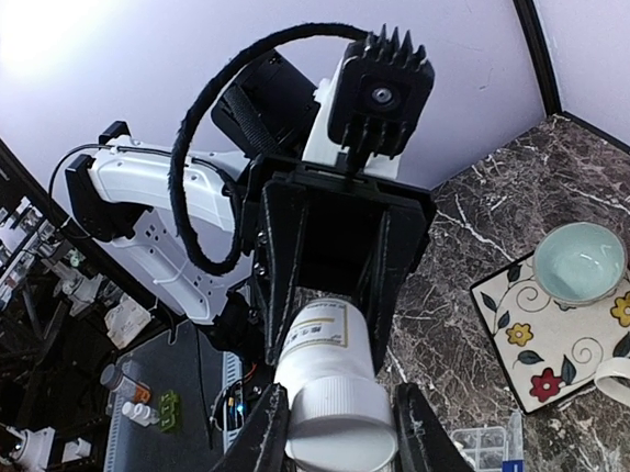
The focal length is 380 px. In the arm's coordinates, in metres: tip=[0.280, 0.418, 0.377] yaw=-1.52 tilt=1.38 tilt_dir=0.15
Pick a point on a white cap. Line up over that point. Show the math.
White cap: at (342, 427)
Spot straight below the gripper: (342, 400)
Error right in the picture ≈ 0.006 m
Error up in the picture ≈ -0.012 m
Picture right, in the arm's axes = (cos(yaw), sin(yaw)) = (cos(-1.52), sin(-1.52)) = (0.051, -0.999)
Picture up, in the arm's axes = (-sin(yaw), cos(yaw)) = (0.999, 0.051)
Move = error right × picture right + error up × picture up = 0.006 × (0.051, -0.999) + (-0.012) × (0.999, 0.051) = (-0.012, -0.007) m
Goal = tip + move = (0.280, 0.418) + (-0.012, -0.007) = (0.268, 0.411) m
Length of the move = √((-0.012)² + (-0.007)²) = 0.014 m
Lined up to begin with (within 0.02 m)? 0.014 < 0.02, so yes
